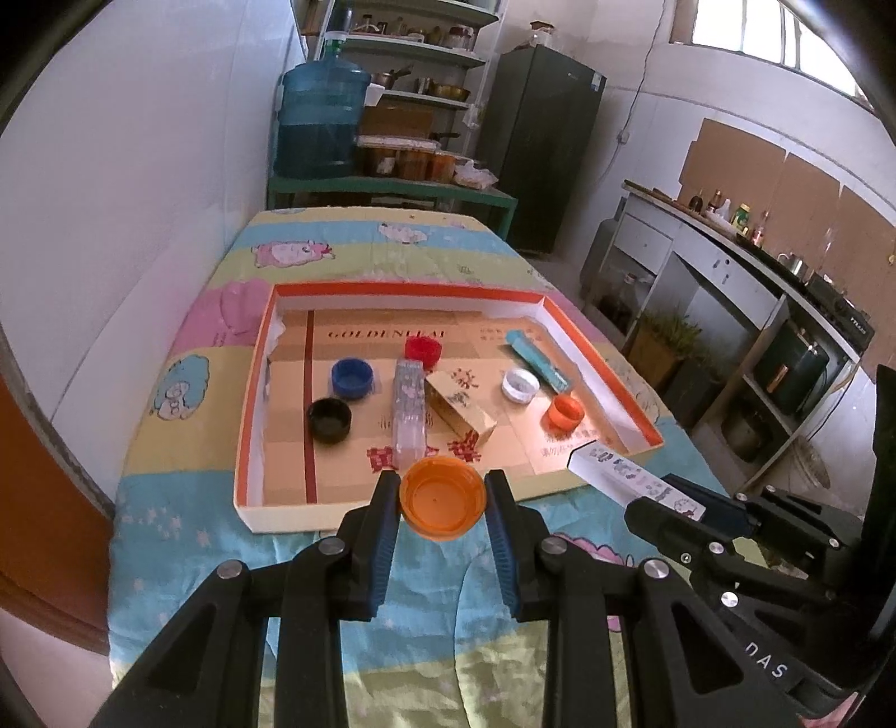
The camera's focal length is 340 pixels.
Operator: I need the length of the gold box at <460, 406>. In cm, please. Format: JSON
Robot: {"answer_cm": 6.3}
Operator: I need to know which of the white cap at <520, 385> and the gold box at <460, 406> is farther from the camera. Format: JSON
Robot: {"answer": "white cap"}
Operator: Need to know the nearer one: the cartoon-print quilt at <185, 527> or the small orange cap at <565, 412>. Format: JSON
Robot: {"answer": "cartoon-print quilt"}
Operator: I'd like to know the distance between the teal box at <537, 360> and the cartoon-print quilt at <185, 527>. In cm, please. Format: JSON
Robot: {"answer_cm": 30.5}
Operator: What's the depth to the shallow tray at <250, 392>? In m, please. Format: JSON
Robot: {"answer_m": 0.191}
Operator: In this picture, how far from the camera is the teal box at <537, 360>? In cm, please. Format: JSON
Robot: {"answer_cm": 30.8}
